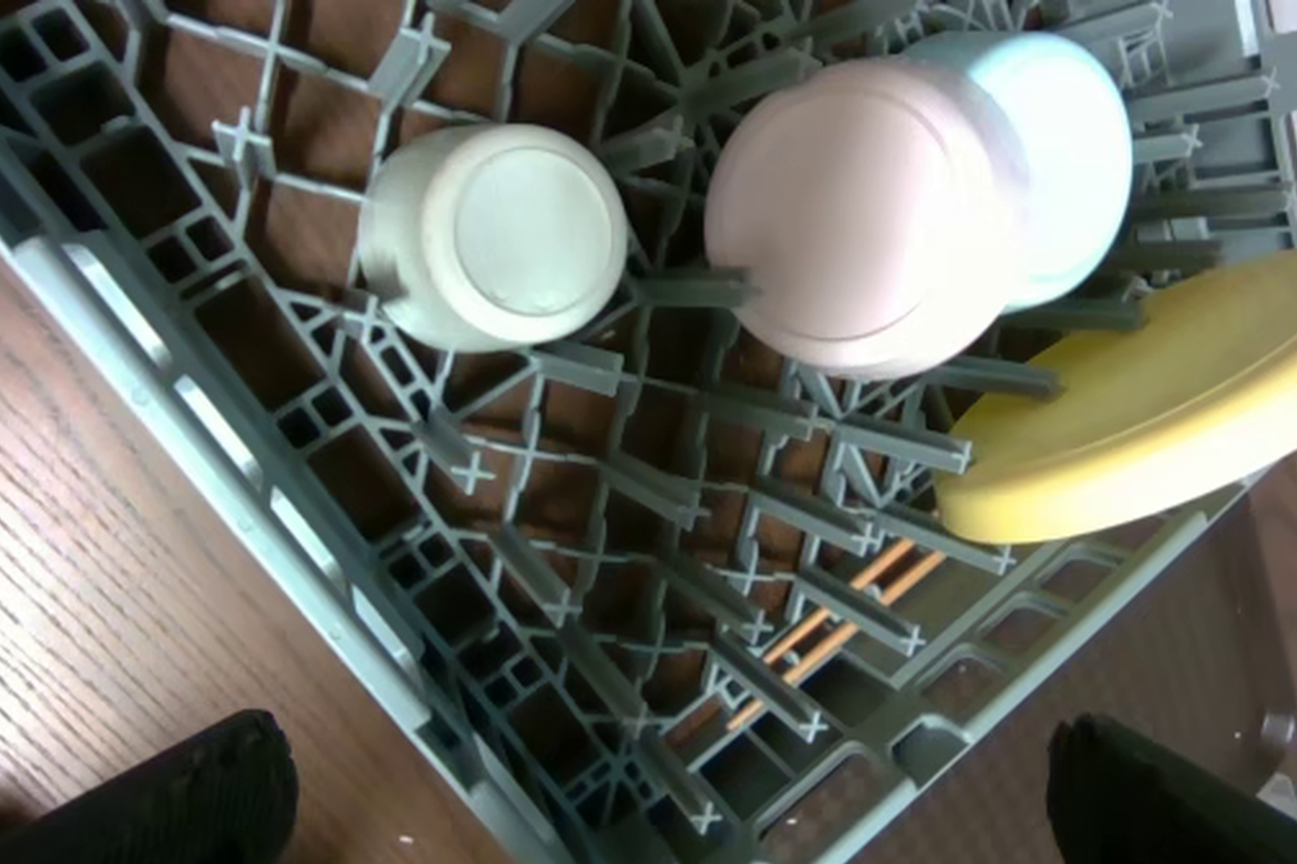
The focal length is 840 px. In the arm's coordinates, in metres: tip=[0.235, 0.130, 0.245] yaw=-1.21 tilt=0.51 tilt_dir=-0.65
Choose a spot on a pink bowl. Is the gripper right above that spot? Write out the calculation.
Pink bowl: pixel (867, 212)
Going straight down, the gripper lands at: (377, 438)
Offset right in the image ≈ 0.148 m
Offset up in the image ≈ 0.082 m
Image right, in the arm's axes = (cos(yaw), sin(yaw)) = (cos(-1.21), sin(-1.21)) = (0.353, -0.936)
Image up, in the arm's axes = (-sin(yaw), cos(yaw)) = (0.936, 0.353)
Move = offset right × image right + offset up × image up = 0.148 × (0.353, -0.936) + 0.082 × (0.936, 0.353) = (0.129, -0.110) m
New position = tip + move = (0.235, 0.130) + (0.129, -0.110) = (0.364, 0.020) m
Length of the move = √(0.129² + (-0.110)²) = 0.170 m
Lined up (within 0.02 m)? 0.170 ≥ 0.02, so no
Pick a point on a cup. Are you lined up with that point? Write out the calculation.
Cup: pixel (493, 238)
Going straight down, the gripper lands at: (377, 438)
Offset right in the image ≈ 0.021 m
Offset up in the image ≈ 0.068 m
Image right, in the arm's axes = (cos(yaw), sin(yaw)) = (cos(-1.21), sin(-1.21)) = (0.353, -0.936)
Image up, in the arm's axes = (-sin(yaw), cos(yaw)) = (0.936, 0.353)
Move = offset right × image right + offset up × image up = 0.021 × (0.353, -0.936) + 0.068 × (0.936, 0.353) = (0.071, 0.004) m
New position = tip + move = (0.235, 0.130) + (0.071, 0.004) = (0.306, 0.134) m
Length of the move = √(0.071² + 0.004²) = 0.071 m
Lined up (within 0.02 m)? 0.071 ≥ 0.02, so no
